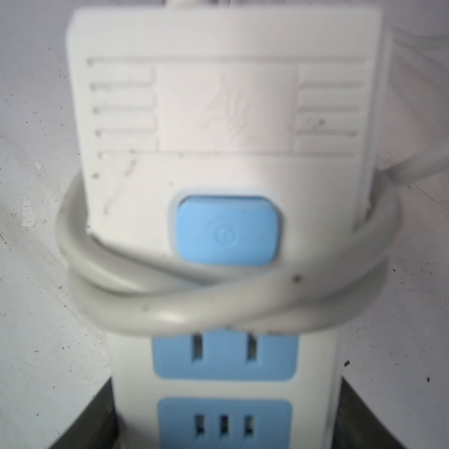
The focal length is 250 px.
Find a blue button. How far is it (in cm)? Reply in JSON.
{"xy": [227, 231], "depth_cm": 5.3}
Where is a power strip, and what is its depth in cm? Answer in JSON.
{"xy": [225, 116], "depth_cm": 4.8}
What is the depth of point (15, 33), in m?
0.276
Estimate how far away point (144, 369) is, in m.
0.061
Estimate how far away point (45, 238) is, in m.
0.247
